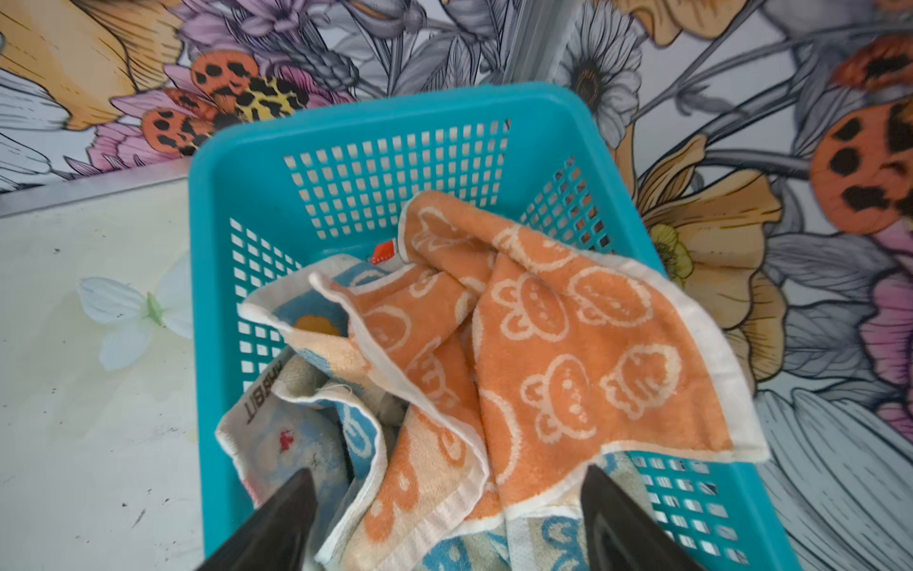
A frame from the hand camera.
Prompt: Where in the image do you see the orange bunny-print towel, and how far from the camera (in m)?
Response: (558,347), 0.21 m

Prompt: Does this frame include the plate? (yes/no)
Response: No.

